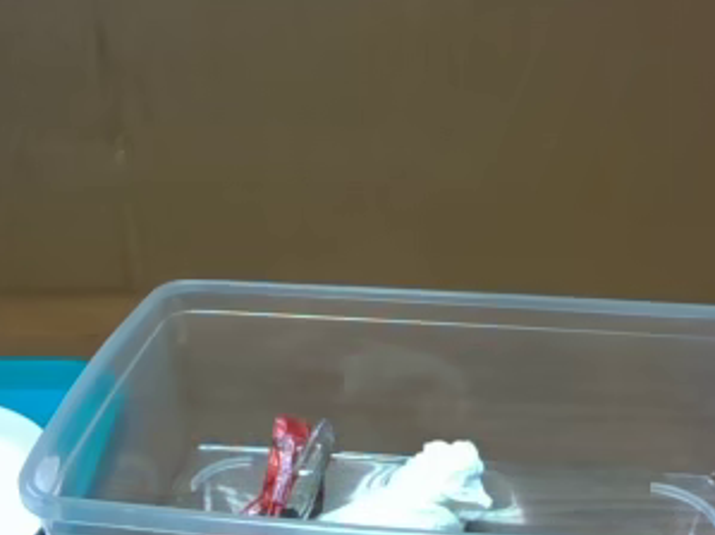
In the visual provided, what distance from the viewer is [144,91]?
0.581m

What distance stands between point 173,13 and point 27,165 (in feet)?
0.541

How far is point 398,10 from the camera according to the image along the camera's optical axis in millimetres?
564

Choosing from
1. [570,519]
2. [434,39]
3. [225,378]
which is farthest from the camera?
[434,39]

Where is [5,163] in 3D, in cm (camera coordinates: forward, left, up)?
(59.7, 27.1, 8.0)

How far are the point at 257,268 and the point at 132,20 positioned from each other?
208mm

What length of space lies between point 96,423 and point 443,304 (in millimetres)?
188

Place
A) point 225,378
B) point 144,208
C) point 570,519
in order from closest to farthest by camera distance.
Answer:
1. point 570,519
2. point 225,378
3. point 144,208

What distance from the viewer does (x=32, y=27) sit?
561 millimetres

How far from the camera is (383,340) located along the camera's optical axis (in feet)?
1.356

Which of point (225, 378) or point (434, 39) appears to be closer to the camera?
point (225, 378)

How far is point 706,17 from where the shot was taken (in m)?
0.572

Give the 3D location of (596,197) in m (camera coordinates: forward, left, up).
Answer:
(0.621, -0.188, 0.055)

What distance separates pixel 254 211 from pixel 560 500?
13.04 inches

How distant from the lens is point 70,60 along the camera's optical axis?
570 mm

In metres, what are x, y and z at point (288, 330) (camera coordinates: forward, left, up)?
(0.410, 0.037, -0.034)

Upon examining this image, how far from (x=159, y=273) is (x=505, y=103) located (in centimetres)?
30.4

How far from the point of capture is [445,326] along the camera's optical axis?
0.410 meters

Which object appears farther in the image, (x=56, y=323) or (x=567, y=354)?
(x=56, y=323)

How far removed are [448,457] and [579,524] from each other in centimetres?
7.7

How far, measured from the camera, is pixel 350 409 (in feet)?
1.401

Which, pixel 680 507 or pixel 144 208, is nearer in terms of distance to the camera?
pixel 680 507

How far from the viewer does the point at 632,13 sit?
0.570 metres
